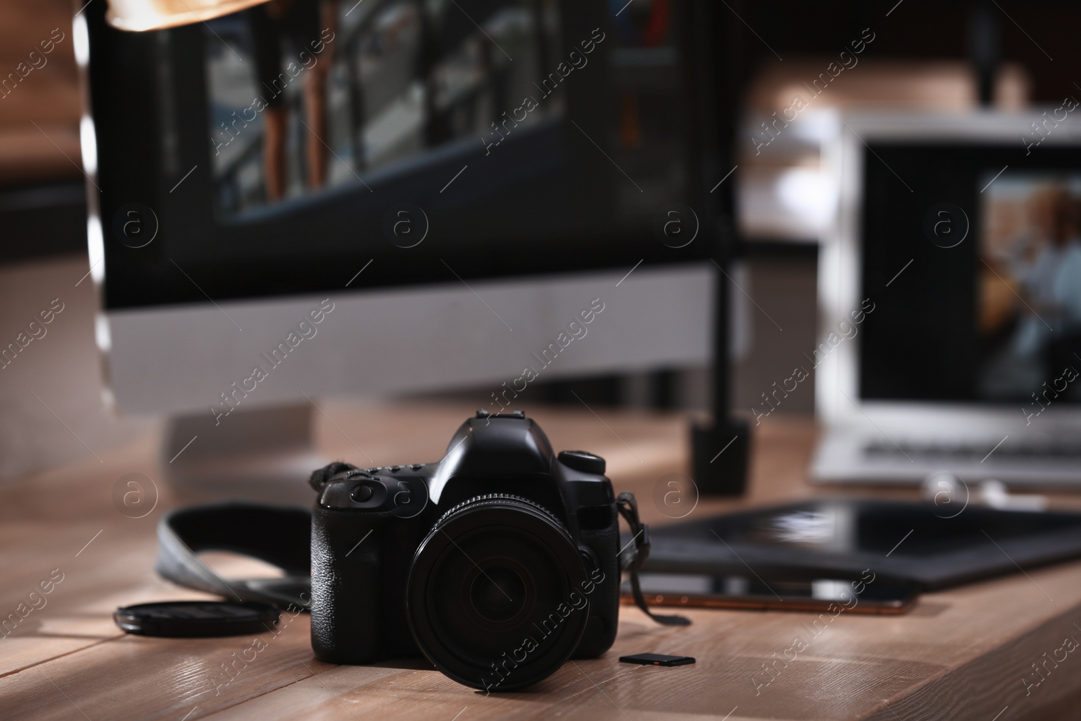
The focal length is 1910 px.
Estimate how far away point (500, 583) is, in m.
0.854
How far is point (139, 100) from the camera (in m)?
1.093
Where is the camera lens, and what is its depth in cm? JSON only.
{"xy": [496, 594], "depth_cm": 85.3}
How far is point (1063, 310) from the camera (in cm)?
140.4
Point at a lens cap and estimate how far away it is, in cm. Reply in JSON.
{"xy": [197, 618], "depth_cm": 94.0}
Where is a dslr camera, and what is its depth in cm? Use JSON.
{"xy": [469, 558], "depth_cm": 84.8}
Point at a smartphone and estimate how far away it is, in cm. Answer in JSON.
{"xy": [773, 592], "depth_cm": 100.1}
